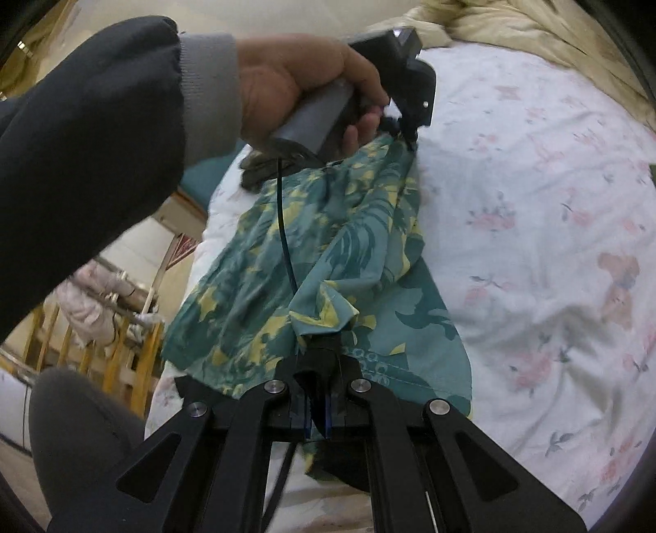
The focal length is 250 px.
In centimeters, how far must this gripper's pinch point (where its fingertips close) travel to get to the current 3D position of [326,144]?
12.6

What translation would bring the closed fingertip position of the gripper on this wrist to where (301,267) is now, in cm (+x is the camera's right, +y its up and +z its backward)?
(-2.0, 4.3, -15.0)

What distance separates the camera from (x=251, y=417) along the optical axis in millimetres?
63

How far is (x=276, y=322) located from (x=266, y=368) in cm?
4.9

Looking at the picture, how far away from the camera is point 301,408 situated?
2.89 inches

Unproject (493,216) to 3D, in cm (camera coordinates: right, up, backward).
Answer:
(16.4, 5.3, -19.1)

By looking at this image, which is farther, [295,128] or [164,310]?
[164,310]

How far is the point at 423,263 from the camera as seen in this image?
0.207 metres

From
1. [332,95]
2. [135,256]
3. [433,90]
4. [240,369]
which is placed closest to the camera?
[332,95]

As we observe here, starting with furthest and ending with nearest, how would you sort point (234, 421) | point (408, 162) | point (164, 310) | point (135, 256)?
1. point (135, 256)
2. point (164, 310)
3. point (408, 162)
4. point (234, 421)

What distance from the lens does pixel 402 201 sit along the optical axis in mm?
245

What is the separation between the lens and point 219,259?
0.396 meters

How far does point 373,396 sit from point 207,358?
284 mm

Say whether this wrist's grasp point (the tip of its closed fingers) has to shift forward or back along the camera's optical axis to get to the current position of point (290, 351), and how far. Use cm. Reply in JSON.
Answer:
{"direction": "forward", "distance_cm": 8.3}

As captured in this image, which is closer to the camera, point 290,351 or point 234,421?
point 234,421

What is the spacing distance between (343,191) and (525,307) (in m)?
0.245

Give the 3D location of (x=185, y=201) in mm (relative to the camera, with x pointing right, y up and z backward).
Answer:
(-328, 176, -546)

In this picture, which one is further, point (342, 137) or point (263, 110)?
point (342, 137)

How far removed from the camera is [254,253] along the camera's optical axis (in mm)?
355

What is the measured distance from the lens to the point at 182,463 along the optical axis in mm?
43

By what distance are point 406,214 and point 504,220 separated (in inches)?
3.86

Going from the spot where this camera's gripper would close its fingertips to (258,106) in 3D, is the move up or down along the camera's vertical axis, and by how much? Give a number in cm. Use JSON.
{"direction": "up", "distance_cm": 14.5}

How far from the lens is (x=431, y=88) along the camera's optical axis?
17.5cm

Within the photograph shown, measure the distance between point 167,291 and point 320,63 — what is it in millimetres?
2281

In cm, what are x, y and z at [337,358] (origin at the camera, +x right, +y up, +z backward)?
(0.8, -3.4, -9.6)

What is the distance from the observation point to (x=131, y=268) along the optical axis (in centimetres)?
198.8
